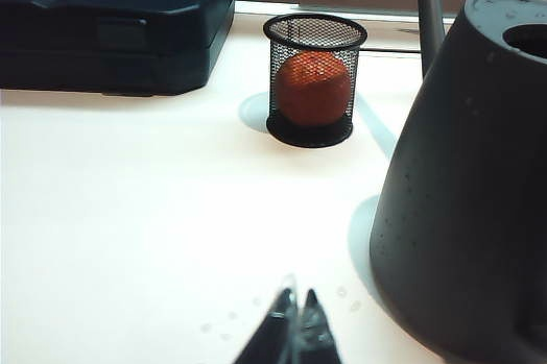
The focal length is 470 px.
- Estimate the orange ball's real width, not how big it looks in the image.
- approx. 6.7 centimetres
- how far away is the dark tool case from the camera in this shot
- approx. 44.0 centimetres
